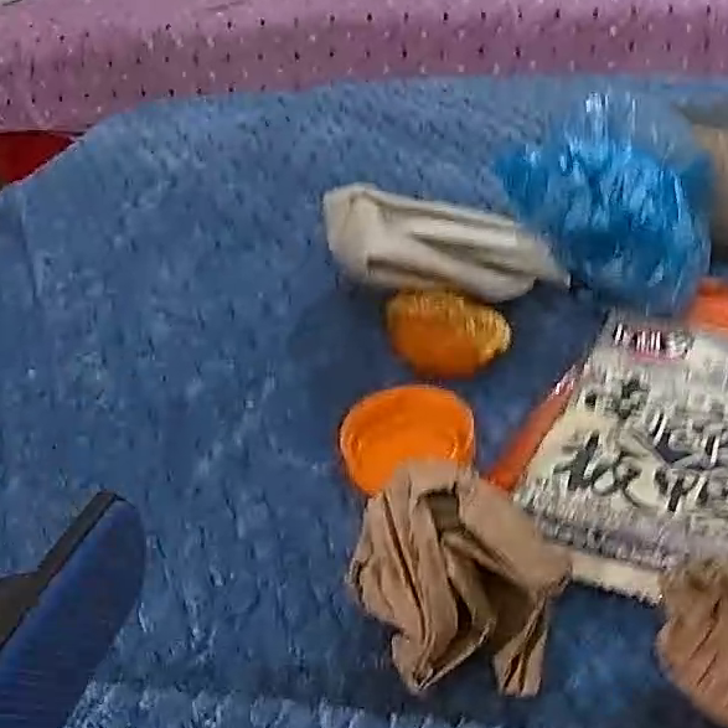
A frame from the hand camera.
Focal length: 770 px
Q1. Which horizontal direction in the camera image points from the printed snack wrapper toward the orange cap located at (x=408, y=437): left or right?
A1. Left

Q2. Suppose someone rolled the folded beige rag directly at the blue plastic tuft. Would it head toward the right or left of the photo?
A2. Right

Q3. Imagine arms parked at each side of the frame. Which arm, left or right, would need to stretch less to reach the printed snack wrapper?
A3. Right

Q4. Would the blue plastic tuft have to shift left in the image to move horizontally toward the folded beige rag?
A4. Yes

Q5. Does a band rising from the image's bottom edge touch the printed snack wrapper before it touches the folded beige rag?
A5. Yes

